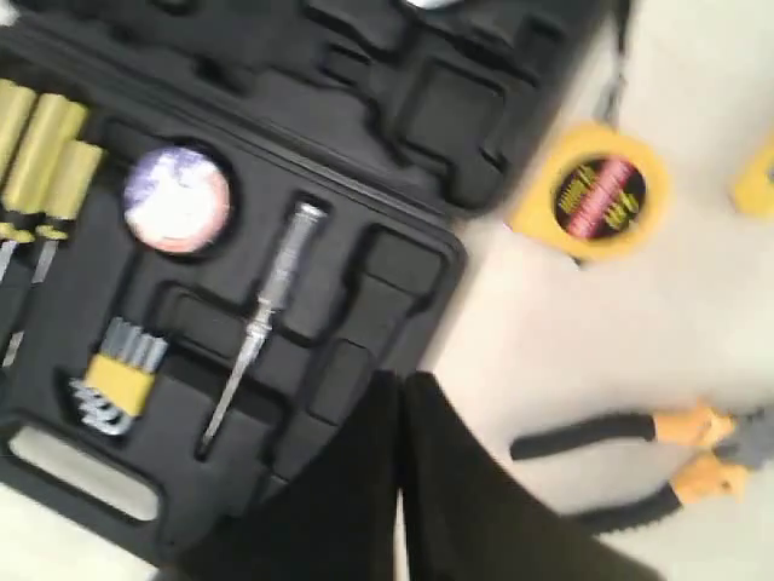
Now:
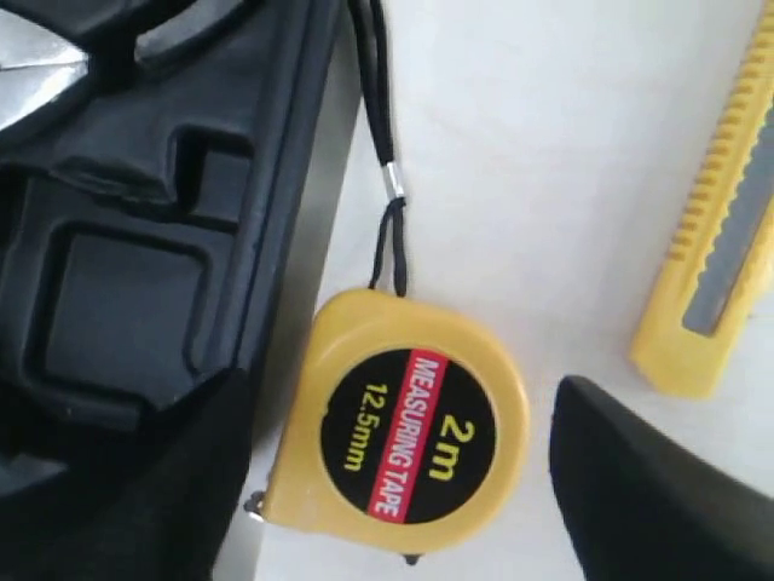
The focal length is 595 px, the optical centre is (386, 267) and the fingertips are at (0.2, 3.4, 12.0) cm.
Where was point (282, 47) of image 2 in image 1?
out of view
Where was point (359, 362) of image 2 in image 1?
[583, 158]
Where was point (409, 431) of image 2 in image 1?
[599, 195]
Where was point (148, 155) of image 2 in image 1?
[505, 27]
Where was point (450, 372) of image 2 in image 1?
[629, 171]
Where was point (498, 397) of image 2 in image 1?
[652, 187]
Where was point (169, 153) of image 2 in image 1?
[517, 28]
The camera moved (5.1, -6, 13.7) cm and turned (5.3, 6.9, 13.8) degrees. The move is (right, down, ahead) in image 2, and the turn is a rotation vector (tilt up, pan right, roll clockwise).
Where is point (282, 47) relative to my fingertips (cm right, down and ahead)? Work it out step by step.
Match in image 1: out of view, so can't triangulate
Depth ≈ 13.5 cm
Right of the camera = (x − centre x) × depth ÷ focal length = (282 − 386) × 13.5 ÷ 595 = -2.4 cm
Down from the camera = (y − centre y) × depth ÷ focal length = (47 − 267) × 13.5 ÷ 595 = -5.0 cm
Offset = (right, down, depth) − fingertips = (-2.4, -5.0, 13.5) − (0.2, 3.4, 12.0) = (-2.6, -8.4, 1.5) cm
Between the fingers? no
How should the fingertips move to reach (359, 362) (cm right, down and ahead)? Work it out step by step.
Match in image 1: (583, 158)
Lens distortion: small
Without the rotation = (583, 158) rotated by (-5.3, -6.9, -13.8) degrees = (481, 183)
Shift in y = 183 − 362 = -179 px
Pixels from centre = 183 − 267 = -84 px
Depth = (focal length × move down − pixels from centre × move ahead) ÷ shift = (595 × (-6) − (-84) × 13.7) ÷ (-179) = (-3570 − (-1150.8)) ÷ (-179) = -2419.2 ÷ (-179) = 13.5 cm
Right of the camera = (x − centre x) × depth ÷ focal length = (359 − 386) × 13.5 ÷ 595 = -0.6 cm
Down from the camera = (y − centre y) × depth ÷ focal length = (362 − 267) × 13.5 ÷ 595 = 2.2 cm
Offset = (right, down, depth) − fingertips = (-0.6, 2.2, 13.5) − (0.2, 3.4, 12.0) = (-0.8, -1.2, 1.5) cm
Between the fingers? no
